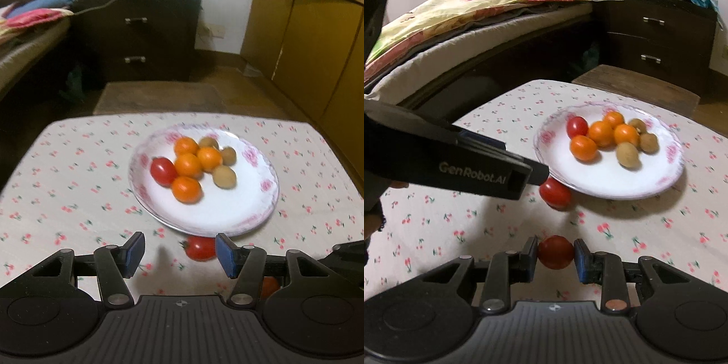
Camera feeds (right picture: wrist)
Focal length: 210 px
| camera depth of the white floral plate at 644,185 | 0.214 meters |
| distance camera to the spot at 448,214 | 0.237 meters |
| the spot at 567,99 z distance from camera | 0.385 meters |
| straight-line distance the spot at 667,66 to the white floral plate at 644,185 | 0.883 meters |
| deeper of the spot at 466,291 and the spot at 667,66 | the spot at 667,66 |
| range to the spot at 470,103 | 0.447 meters |
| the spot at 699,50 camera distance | 0.579 meters |
